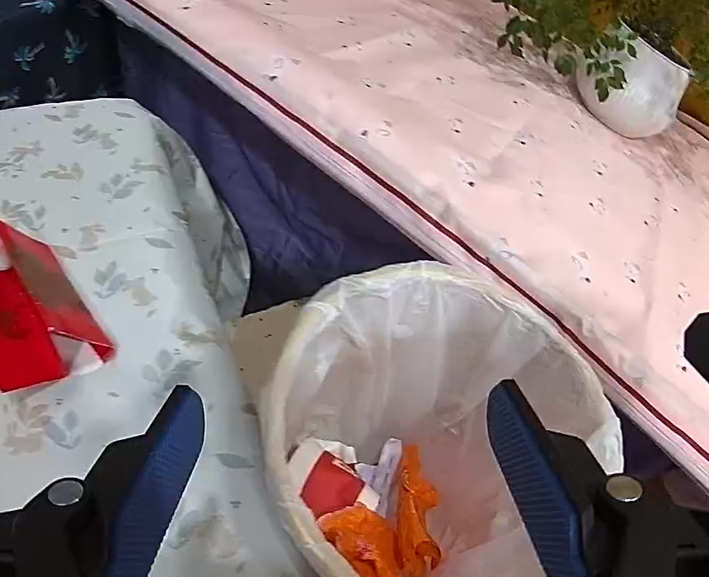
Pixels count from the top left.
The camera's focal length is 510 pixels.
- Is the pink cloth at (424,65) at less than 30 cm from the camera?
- no
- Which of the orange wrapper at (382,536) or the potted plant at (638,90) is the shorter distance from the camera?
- the orange wrapper
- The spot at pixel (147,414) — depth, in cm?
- approximately 25 cm
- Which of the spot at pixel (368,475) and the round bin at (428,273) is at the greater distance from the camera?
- the spot at pixel (368,475)
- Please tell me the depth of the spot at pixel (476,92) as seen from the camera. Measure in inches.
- approximately 21 in
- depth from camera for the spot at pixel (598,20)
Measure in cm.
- approximately 58 cm
